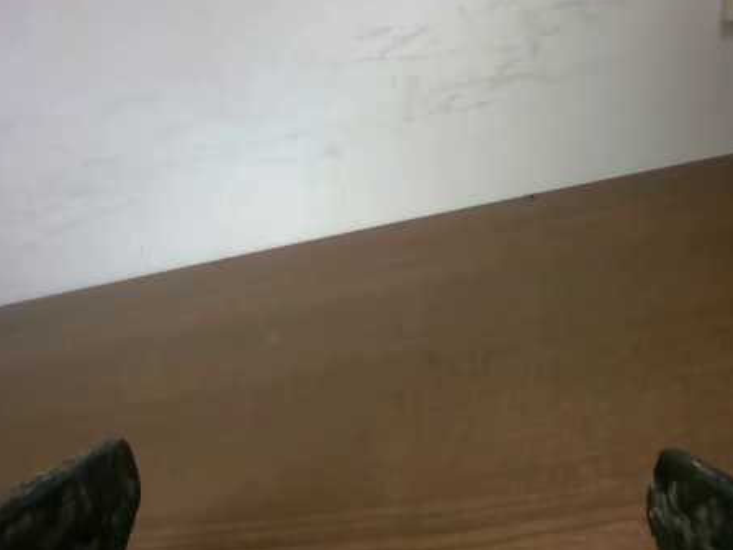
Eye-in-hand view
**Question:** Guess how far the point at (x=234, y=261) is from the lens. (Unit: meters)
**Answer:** 0.654 m

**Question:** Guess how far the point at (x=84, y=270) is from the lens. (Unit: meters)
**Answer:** 0.687 m

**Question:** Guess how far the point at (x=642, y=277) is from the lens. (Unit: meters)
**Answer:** 0.416 m

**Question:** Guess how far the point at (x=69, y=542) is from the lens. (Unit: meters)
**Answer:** 0.079 m

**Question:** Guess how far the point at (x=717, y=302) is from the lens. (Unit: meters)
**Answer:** 0.368 m

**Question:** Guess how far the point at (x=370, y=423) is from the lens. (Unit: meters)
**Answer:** 0.354 m

